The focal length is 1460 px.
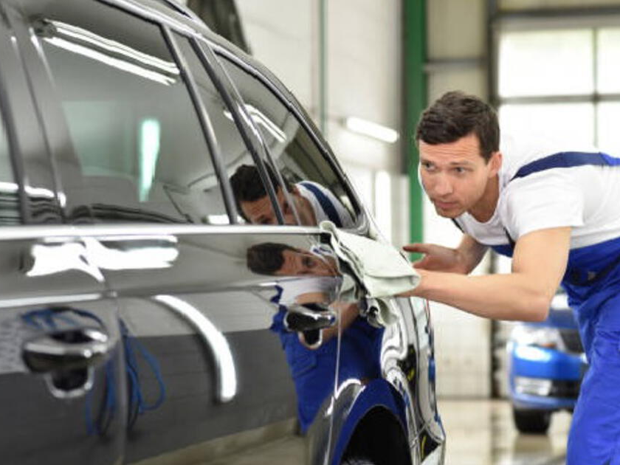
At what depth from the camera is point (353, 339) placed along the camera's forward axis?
2743 mm

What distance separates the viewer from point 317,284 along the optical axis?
259 centimetres

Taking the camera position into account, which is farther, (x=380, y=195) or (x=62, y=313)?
(x=380, y=195)

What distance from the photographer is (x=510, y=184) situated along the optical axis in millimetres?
3444

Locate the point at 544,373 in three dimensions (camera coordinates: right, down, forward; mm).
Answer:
(1649, 995, 10266)

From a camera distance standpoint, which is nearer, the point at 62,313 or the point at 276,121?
the point at 62,313

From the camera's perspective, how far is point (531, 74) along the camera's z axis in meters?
17.4

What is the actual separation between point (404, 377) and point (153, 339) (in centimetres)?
130

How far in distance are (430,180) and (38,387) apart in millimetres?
1860

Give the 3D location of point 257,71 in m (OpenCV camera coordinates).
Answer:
(-0.11, -0.33, 3.00)

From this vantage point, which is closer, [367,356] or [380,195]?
[367,356]

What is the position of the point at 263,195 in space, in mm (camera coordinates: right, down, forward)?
(-84, -68, 2660)

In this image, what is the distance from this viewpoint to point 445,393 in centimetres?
1677

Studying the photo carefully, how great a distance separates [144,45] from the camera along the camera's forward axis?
235cm

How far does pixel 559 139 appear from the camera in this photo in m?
3.76

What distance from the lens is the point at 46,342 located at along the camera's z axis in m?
1.65

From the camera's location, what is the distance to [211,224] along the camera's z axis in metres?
2.30

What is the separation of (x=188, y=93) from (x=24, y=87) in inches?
25.0

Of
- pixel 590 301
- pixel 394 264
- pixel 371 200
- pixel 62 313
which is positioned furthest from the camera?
pixel 371 200

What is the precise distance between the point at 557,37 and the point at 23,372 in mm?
16367

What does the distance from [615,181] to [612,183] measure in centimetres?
2

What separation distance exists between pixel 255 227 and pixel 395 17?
15802mm

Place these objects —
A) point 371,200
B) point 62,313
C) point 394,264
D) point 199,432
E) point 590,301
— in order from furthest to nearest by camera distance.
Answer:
1. point 371,200
2. point 590,301
3. point 394,264
4. point 199,432
5. point 62,313
